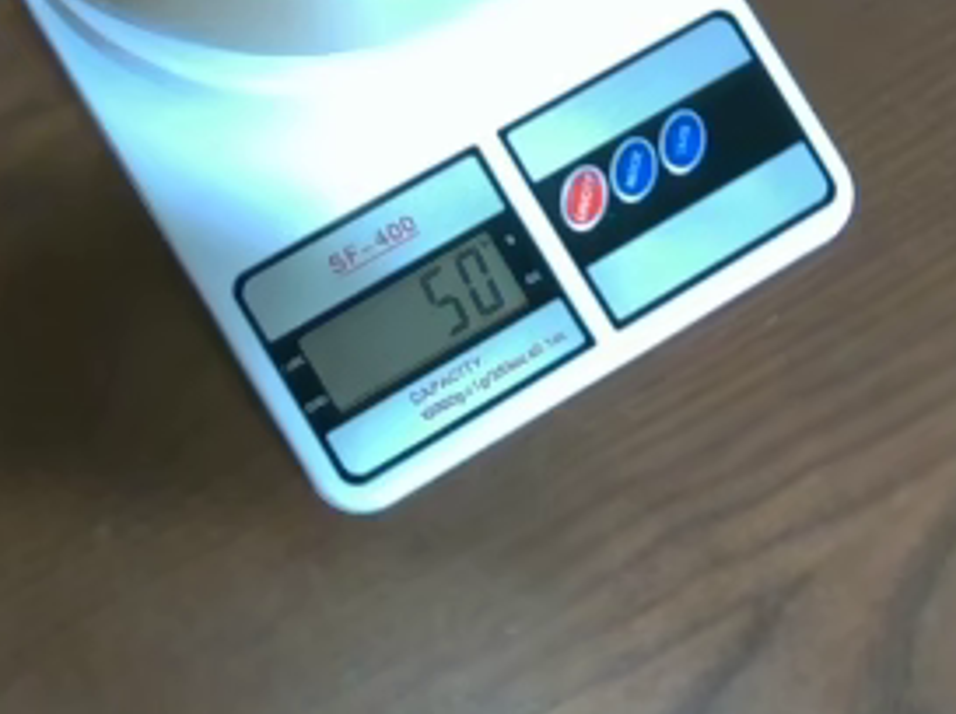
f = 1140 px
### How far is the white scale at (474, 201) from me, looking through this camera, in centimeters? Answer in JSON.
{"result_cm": 27.1}

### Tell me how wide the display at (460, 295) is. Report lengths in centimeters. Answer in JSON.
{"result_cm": 2.0}

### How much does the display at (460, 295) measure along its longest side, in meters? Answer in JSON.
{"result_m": 0.052}

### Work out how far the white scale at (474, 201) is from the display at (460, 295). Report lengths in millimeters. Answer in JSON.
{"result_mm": 23}

